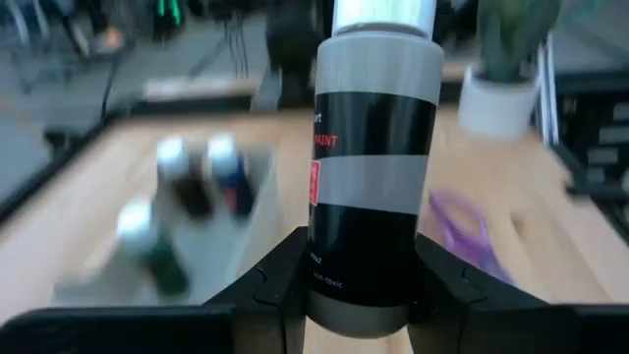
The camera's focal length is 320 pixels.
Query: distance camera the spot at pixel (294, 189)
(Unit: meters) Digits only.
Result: 0.409
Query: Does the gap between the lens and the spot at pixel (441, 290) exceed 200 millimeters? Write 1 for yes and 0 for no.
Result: 0
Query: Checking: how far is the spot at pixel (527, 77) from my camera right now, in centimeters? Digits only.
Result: 41.6
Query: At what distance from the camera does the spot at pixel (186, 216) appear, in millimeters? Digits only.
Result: 373
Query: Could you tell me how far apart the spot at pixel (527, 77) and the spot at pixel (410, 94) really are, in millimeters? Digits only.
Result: 446
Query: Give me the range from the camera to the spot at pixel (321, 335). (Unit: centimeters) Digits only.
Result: 26.6
